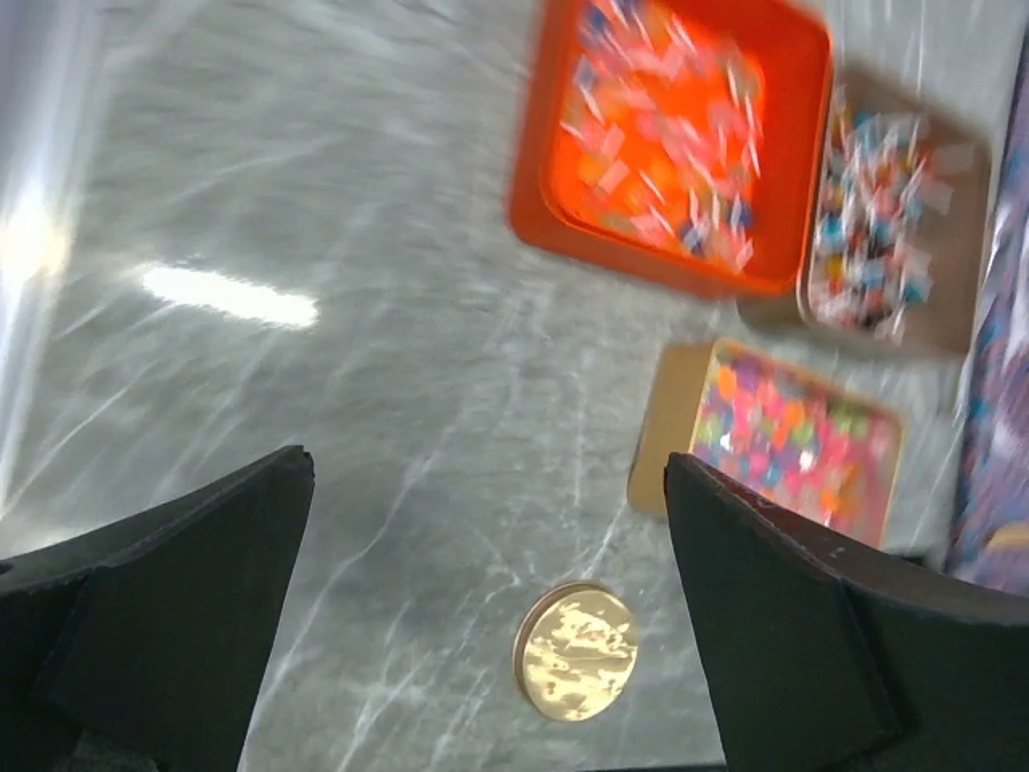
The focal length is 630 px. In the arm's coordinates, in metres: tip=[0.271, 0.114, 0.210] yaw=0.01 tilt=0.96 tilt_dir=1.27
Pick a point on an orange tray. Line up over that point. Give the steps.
Orange tray: pixel (777, 36)
Where the gripper would land: (349, 427)
Gap right in the image ≈ 0.272 m
Gap up in the image ≈ 0.265 m
Image right, in the arm's axes = (cos(yaw), sin(yaw)) = (cos(0.01), sin(0.01)) = (1.000, 0.010)
Image up, in the arm's axes = (-sin(yaw), cos(yaw)) = (-0.010, 1.000)
Move = gap right × image right + gap up × image up = 0.272 × (1.000, 0.010) + 0.265 × (-0.010, 1.000) = (0.269, 0.268) m
Goal = tip + move = (0.271, 0.114) + (0.269, 0.268) = (0.540, 0.382) m
Distance to move = √(0.269² + 0.268²) = 0.380 m
Lined up before moving (within 0.02 m)? 0.380 ≥ 0.02, so no
